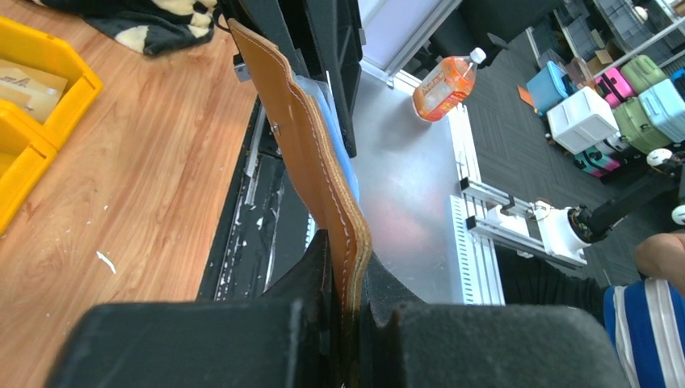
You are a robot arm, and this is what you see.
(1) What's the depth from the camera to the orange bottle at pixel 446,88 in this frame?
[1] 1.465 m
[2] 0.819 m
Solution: 2
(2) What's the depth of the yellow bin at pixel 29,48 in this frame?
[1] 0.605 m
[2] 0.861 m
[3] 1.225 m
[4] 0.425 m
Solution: 4
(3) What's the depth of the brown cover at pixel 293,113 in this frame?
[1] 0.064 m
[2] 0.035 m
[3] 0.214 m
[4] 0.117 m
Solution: 4
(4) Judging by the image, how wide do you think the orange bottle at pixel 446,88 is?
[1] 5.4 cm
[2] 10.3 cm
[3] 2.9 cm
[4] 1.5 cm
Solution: 2
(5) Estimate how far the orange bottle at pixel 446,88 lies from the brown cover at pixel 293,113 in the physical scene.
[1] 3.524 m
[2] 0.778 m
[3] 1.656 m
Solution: 2
